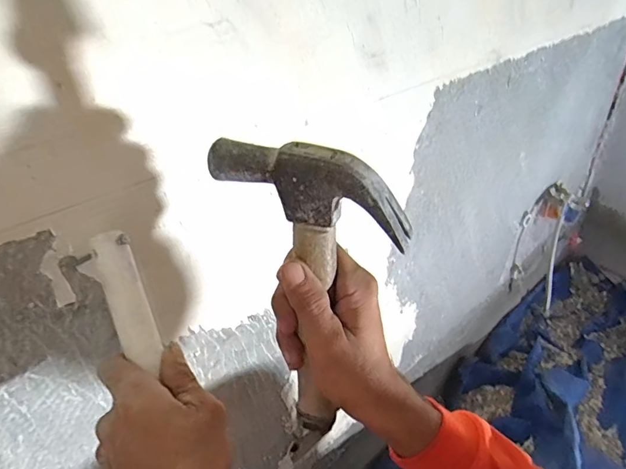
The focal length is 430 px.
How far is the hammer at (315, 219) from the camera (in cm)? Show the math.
Edges: (219, 138), (324, 433)
Physical span across the line of sight ≈ 23.2 cm
Span in pixels = √((324 − 219)² + (433 − 138)²) = 313 px
Distance = focal length × physical span / span in pixels = 430 × 23.2 / 313 = 31.9 cm
